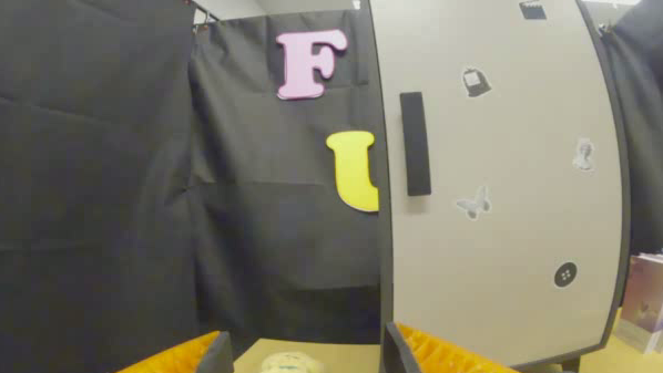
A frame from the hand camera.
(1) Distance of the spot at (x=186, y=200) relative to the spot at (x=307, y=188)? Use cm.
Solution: Somewhere around 50.7 centimeters.
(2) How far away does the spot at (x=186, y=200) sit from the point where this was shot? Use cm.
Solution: 137.9 centimeters.
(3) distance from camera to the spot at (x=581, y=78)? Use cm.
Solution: Somewhere near 48.7 centimeters.
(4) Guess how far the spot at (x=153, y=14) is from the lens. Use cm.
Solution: I'd say 126.4 centimeters.
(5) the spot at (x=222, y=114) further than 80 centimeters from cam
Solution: yes
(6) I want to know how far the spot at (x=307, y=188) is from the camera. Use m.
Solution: Its depth is about 1.372 meters.
